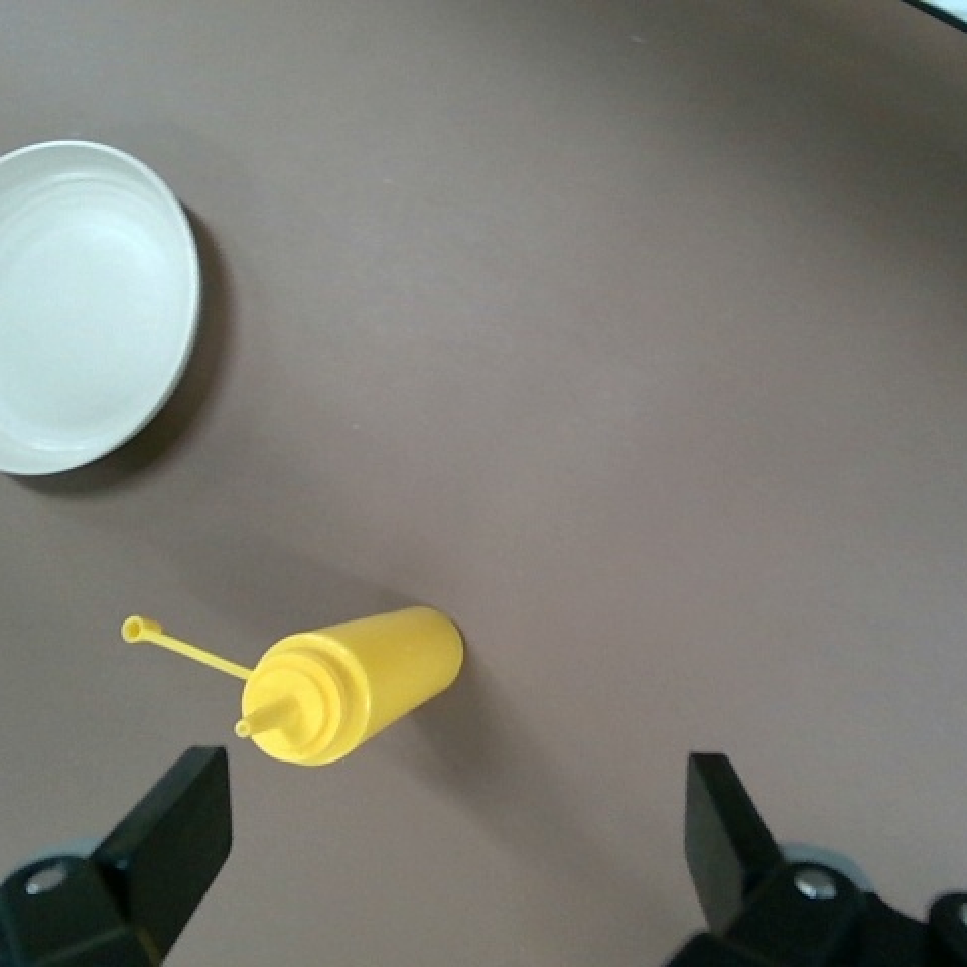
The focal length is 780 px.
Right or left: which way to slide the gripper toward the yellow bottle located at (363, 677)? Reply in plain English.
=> From the hand's current position, the yellow bottle located at (363, 677) is to the left.
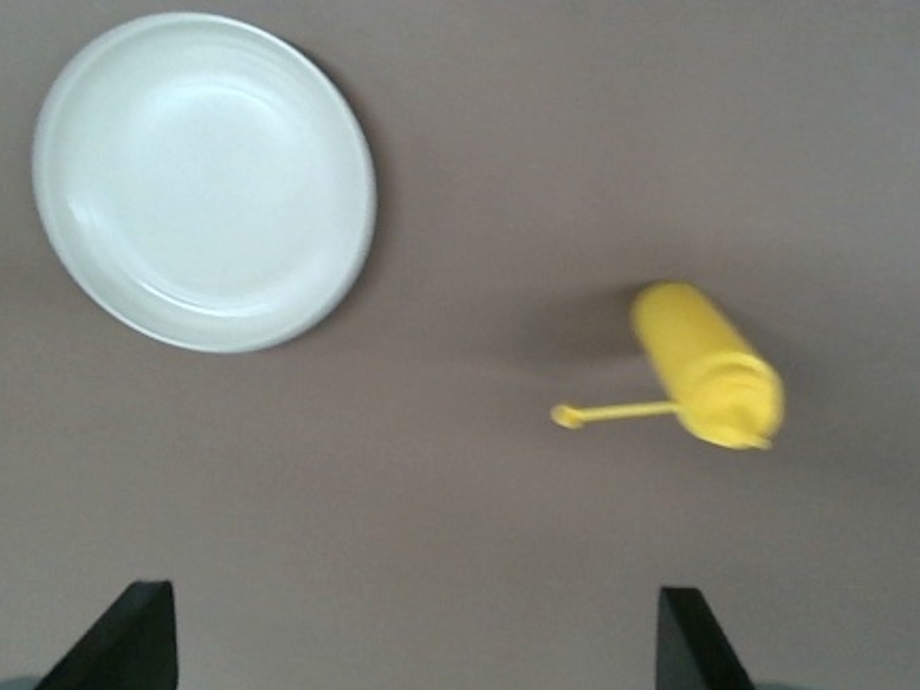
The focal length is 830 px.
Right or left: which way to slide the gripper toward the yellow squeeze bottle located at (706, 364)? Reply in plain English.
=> From the hand's current position, the yellow squeeze bottle located at (706, 364) is to the right.
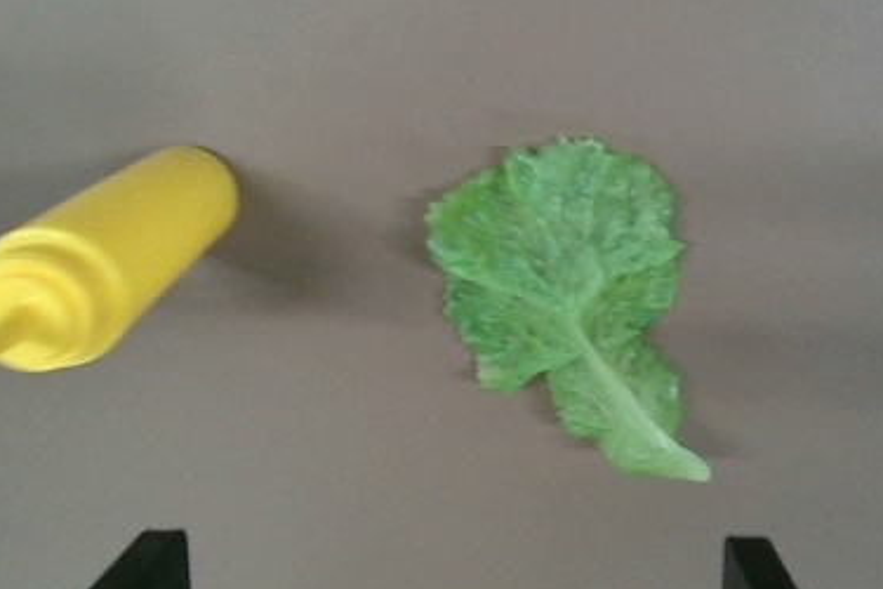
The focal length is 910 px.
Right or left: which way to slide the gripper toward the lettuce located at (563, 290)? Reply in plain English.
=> From the hand's current position, the lettuce located at (563, 290) is to the right.
